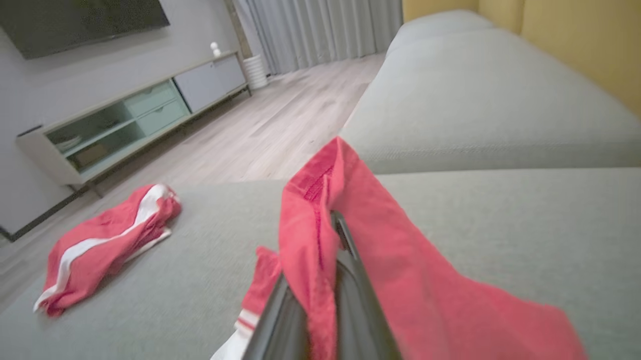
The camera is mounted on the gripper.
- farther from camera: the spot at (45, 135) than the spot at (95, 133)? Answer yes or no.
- no
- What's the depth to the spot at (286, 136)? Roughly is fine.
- The depth is 5 feet.
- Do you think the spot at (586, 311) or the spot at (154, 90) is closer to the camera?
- The spot at (586, 311), I think.
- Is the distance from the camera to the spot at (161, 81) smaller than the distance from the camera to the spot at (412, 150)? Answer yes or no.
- no
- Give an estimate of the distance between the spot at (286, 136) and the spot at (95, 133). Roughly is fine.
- 5 feet or so.
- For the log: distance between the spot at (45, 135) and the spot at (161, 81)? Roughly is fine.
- About 3 feet.
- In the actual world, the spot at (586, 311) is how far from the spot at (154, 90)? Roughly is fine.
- The distance is about 8 feet.
